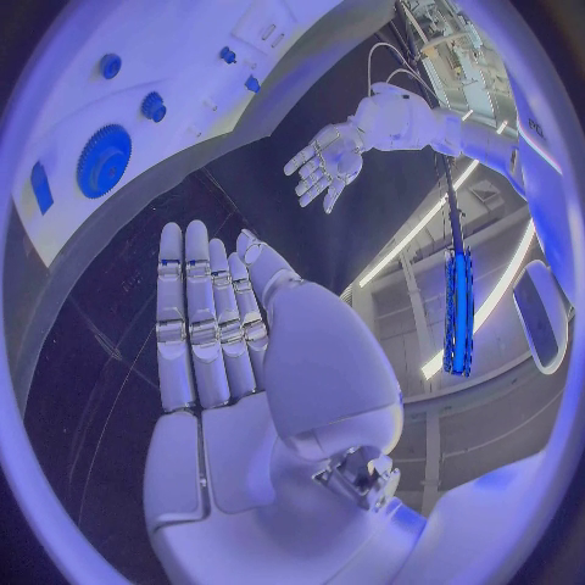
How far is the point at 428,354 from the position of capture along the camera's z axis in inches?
63.56

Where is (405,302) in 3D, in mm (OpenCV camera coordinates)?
(2092, 155, 2480)

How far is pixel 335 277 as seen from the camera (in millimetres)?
1358

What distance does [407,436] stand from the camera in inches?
61.38

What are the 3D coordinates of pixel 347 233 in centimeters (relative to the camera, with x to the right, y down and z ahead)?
(44.9, -34.6, 113.9)

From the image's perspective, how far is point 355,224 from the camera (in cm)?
110.0

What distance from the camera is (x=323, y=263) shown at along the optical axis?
4.243ft

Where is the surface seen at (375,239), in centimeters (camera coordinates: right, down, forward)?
(69.4, -32.9, 115.4)

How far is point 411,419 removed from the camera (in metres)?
1.52

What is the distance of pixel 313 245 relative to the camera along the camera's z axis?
1186 mm

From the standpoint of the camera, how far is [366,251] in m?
1.22

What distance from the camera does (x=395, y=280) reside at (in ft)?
8.60
